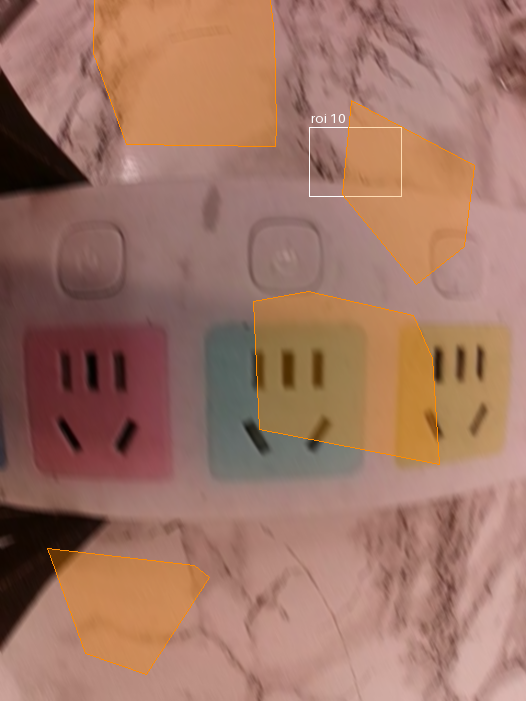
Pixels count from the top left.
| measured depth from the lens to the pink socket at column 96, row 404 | 7.2 cm. |
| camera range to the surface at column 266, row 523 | 10.8 cm. |
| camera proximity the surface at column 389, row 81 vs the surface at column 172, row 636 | The surface at column 172, row 636. |
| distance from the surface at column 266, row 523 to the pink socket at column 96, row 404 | 6.6 cm. |
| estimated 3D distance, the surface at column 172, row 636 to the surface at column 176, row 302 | 11.1 cm. |
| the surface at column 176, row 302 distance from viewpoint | 7.4 cm. |
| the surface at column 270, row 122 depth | 12.8 cm. |
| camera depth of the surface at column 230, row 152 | 12.5 cm. |
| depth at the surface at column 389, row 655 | 10.2 cm. |
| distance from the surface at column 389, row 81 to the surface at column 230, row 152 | 8.6 cm. |
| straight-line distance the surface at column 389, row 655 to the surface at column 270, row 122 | 20.8 cm. |
